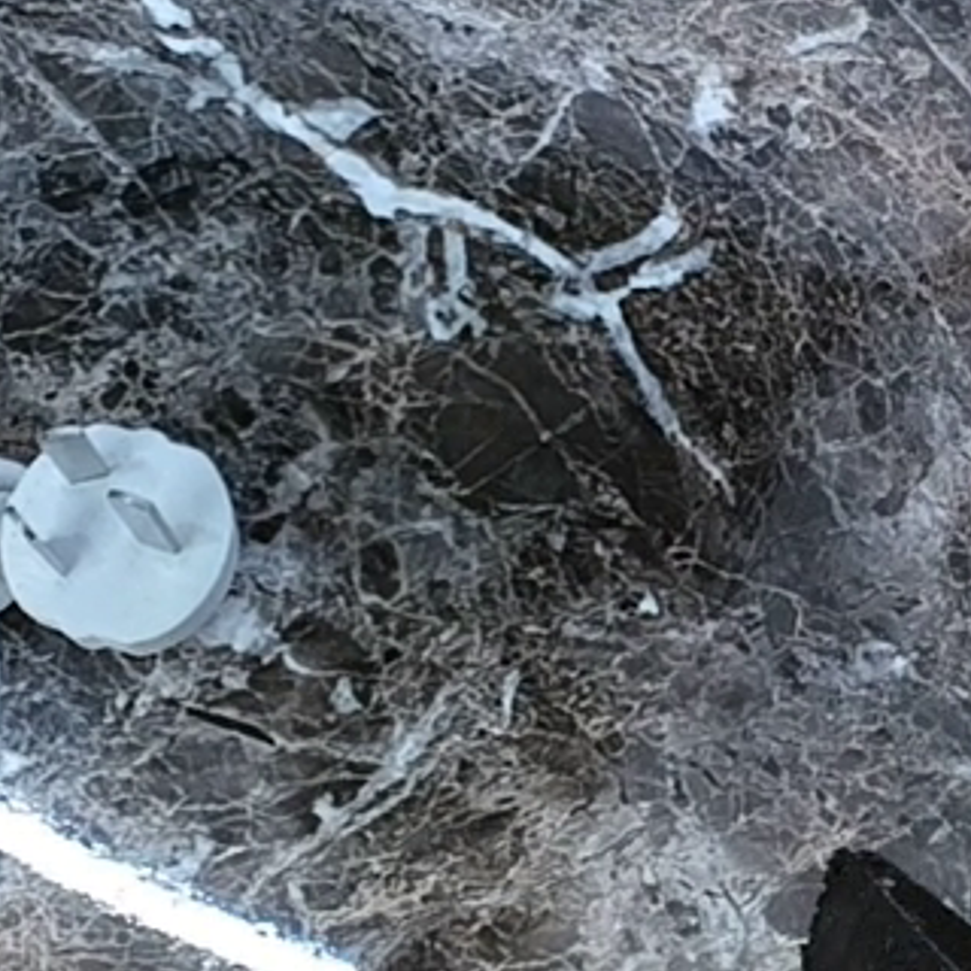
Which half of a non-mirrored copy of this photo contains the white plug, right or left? Left.
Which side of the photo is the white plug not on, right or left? Right.
